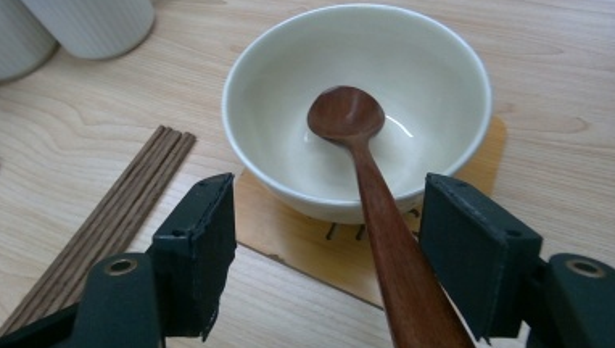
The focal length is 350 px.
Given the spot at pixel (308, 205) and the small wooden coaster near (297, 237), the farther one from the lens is the small wooden coaster near (297, 237).
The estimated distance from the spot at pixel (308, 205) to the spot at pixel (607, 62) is 243 mm.
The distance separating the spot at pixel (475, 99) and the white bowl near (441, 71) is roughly 32 mm.
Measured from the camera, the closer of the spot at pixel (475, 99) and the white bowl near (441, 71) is the spot at pixel (475, 99).
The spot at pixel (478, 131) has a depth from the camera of 142 mm.
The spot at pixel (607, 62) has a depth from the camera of 241 mm.
